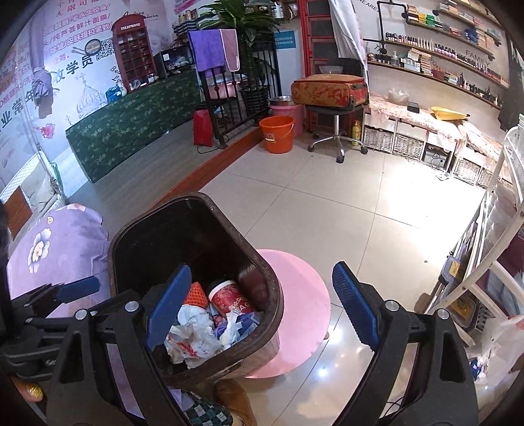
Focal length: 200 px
If a background remover erased everything farther away than the nearer of the pink round stool near (295,311) and the swivel stool near (337,126), would the pink round stool near (295,311) survive?
A. no
B. yes
B. yes

In the camera image, which way does the gripper travel when it goes straight from the red paper cup over to the swivel stool near (337,126): right or left?
A. left
B. right
B. right

Cropping in from just one edge, from which edge, top or bottom, would the pink round stool near (295,311) survive longer than the swivel stool near (337,126)?
A. top
B. bottom
A. top

Using a depth slice that isolates whichever of the red paper cup and the swivel stool near (337,126) is nearer, would the slice contain the swivel stool near (337,126)?
A. no
B. yes
A. no

Plotting raw top-origin pixel (x, y) centers on a standard y-up chart, which point sits nearer the chart's bottom, the red paper cup or the swivel stool near (337,126)?
A. the red paper cup
B. the swivel stool
B. the swivel stool

